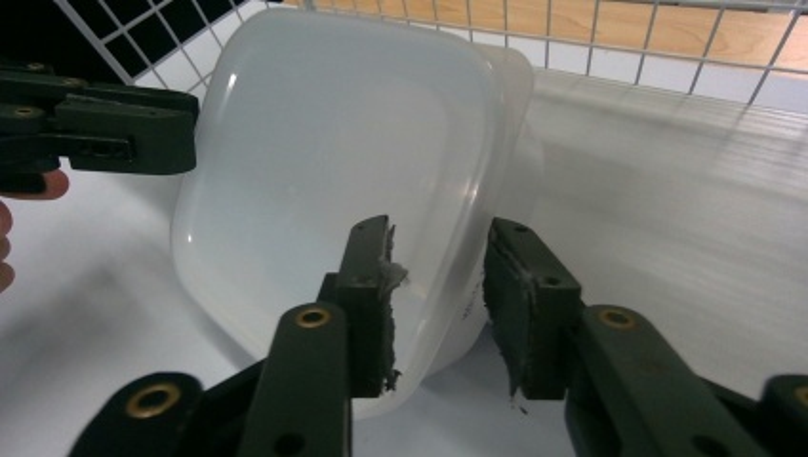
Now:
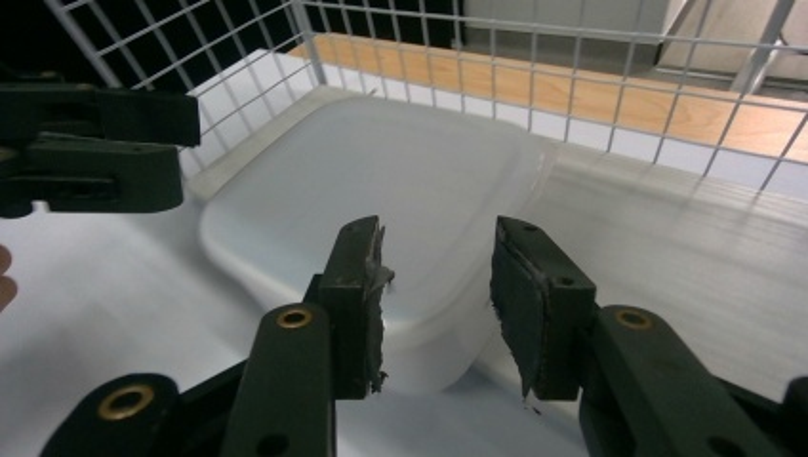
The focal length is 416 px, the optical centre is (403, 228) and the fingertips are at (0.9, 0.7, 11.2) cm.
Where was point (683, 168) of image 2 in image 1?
[724, 97]
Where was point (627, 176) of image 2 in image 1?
[659, 109]
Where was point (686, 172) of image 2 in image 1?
[729, 101]
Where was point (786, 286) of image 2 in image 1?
out of view
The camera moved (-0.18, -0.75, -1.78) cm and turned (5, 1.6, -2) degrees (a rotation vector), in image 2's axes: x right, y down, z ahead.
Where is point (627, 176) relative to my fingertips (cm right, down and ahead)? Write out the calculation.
Match in image 1: (659, 109)
Lens distortion: small
With the camera's turn undone = (659, 109) rotated by (-5, -1.6, 2) degrees = (642, 157)
Parallax in y = 157 - 176 = -19 px
Pixels from centre = 157 - 228 = -71 px
Depth = (focal length * move down - pixels from centre * move ahead) / parallax = (416 * (-0.75) - (-71) * (-1.78)) / (-19) = (-312 - 126.38) / (-19) = -438.38 / (-19) = 23.1 cm
Right of the camera ≈ 12.6 cm
Down from the camera ≈ -2.9 cm
From the fingertips = (right, down, depth) - fingertips = (12.6, -2.9, 23.1) - (0.9, 0.7, 11.2) = (11.7, -3.6, 11.9) cm
Between the fingers? no
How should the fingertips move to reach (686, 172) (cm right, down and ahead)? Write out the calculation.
Match in image 1: (729, 101)
Lens distortion: small
With the camera's turn undone = (729, 101) rotated by (-5, -1.6, 2) degrees = (708, 153)
Parallax in x = 708 - 686 = 22 px
Pixels from centre = 708 - 403 = 305 px
Depth = (focal length * move right - pixels from centre * move ahead) / parallax = (416 * (-0.18) - 305 * (-1.78)) / 22 = (-74.88 - (-542.9)) / 22 = 468.02 / 22 = 21.3 cm
Right of the camera ≈ 14.7 cm
Down from the camera ≈ -2.9 cm
From the fingertips = (right, down, depth) - fingertips = (14.7, -2.9, 21.3) - (0.9, 0.7, 11.2) = (13.8, -3.6, 10.1) cm
Between the fingers? no
